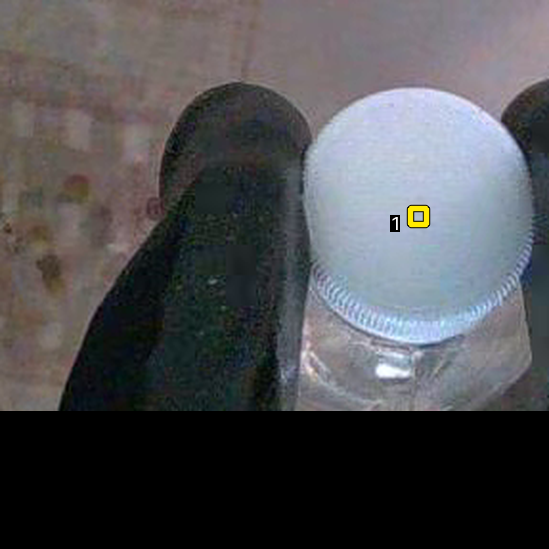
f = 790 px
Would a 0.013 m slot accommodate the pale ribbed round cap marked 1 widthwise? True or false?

false

